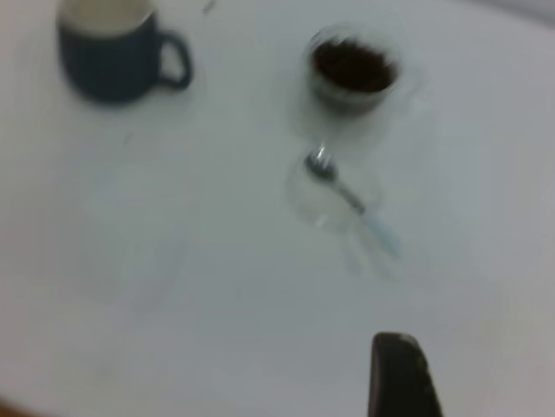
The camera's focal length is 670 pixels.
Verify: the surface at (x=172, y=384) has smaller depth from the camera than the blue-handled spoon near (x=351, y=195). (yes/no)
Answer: yes
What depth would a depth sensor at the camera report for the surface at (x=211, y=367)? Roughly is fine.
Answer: about 490 millimeters
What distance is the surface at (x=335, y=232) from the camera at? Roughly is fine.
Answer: about 565 millimeters
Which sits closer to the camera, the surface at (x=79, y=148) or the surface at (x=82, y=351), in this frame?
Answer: the surface at (x=82, y=351)
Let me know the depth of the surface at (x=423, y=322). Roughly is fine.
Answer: about 531 millimeters
